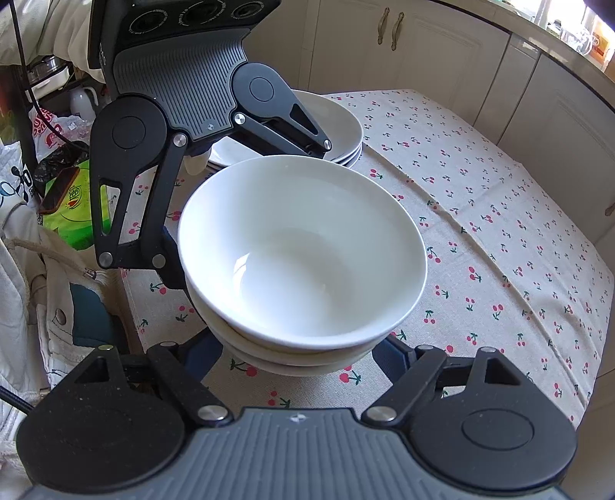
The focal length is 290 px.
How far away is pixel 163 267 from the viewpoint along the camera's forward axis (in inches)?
5.12

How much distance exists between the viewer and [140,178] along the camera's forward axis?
262 mm

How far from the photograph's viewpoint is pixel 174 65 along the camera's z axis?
114mm

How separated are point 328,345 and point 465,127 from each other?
0.519 m

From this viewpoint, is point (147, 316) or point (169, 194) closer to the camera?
point (169, 194)

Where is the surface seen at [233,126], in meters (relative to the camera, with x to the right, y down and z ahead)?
(-0.036, -0.076, 0.144)

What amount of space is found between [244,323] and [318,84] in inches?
48.16

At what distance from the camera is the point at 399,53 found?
66.1cm

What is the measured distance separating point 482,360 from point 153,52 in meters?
0.195

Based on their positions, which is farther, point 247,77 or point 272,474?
point 247,77

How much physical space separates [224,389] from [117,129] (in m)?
0.156

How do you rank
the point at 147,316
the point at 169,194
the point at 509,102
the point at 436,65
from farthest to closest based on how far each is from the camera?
the point at 436,65
the point at 509,102
the point at 147,316
the point at 169,194

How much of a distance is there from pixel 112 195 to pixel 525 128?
823 millimetres

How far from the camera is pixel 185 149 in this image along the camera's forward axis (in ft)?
0.425

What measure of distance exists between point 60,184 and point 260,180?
764mm

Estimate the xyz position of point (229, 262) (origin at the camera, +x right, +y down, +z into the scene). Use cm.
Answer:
(-3.3, -0.1, 13.6)

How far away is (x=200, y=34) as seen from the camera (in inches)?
4.22

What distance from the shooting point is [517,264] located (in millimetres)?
243

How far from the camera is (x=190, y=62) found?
0.118 meters

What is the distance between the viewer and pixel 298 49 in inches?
39.53

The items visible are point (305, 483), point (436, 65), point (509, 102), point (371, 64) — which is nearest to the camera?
point (305, 483)

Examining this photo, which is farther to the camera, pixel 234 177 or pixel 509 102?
pixel 509 102

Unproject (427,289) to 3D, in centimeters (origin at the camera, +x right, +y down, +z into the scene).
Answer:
(10.4, 2.1, 21.5)
